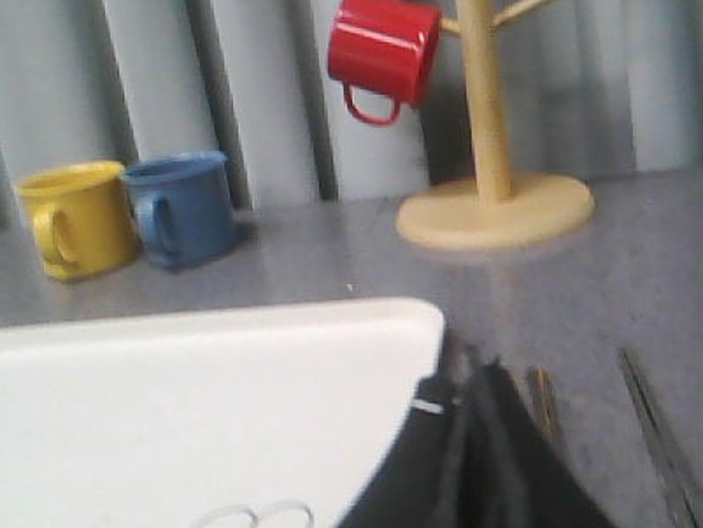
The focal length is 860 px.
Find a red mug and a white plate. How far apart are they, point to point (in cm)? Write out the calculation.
Red mug: pixel (384, 37), depth ~ 59.4 cm
White plate: pixel (113, 479), depth ~ 36.6 cm
Difference in the image plane ~ 24.8 cm
Depth difference = 59.4 - 36.6 = 22.8 cm
Total distance = sqrt(difference in the image plane**2 + depth difference**2) = sqrt(24.8**2 + 22.8**2) = 33.7 cm
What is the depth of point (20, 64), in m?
0.73
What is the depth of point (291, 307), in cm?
48.9
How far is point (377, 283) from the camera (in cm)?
55.1
